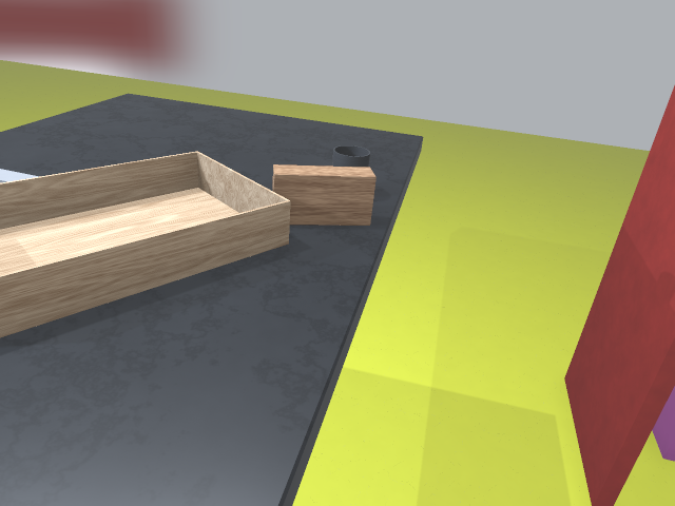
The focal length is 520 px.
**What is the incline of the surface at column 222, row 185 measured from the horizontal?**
90°

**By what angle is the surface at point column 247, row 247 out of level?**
90°

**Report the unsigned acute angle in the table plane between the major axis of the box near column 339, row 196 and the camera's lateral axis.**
9°

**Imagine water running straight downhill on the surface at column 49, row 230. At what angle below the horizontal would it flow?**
0°

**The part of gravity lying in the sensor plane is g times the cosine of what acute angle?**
28°

